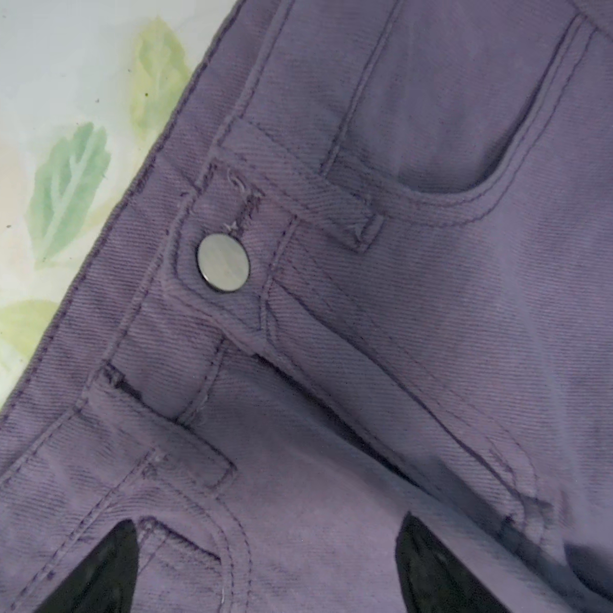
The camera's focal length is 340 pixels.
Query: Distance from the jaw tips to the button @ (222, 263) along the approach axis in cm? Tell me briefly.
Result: The approach depth from the fingertips to the button @ (222, 263) is about 5.5 cm.
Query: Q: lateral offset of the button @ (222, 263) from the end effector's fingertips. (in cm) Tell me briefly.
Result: Measured left/right from the fingertips, the button @ (222, 263) sits 1.7 cm left.
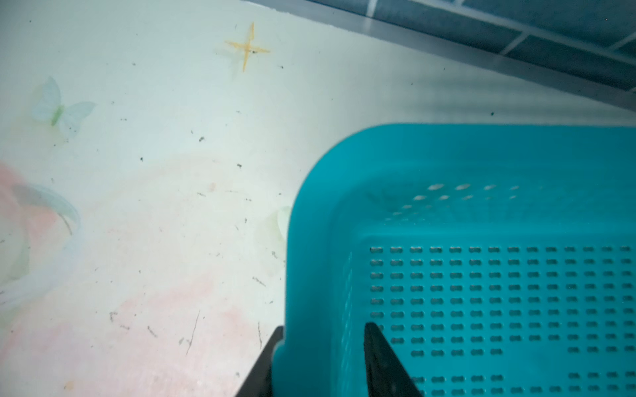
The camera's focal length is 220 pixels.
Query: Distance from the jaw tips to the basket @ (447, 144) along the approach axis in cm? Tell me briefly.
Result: The approach depth from the fingertips to the basket @ (447, 144) is about 1.1 cm.
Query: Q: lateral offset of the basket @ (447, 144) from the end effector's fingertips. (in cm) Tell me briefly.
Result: Measured left/right from the fingertips, the basket @ (447, 144) sits 4.1 cm right.
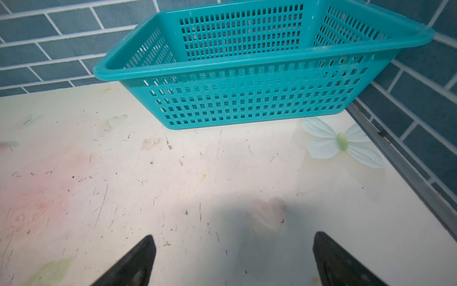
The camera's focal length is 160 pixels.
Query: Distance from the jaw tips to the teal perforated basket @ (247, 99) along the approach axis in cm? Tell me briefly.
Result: The approach depth from the fingertips to the teal perforated basket @ (247, 99) is about 14.9 cm.
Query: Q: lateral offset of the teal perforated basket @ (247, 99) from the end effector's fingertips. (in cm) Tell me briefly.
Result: Measured left/right from the fingertips, the teal perforated basket @ (247, 99) sits 2.0 cm right.
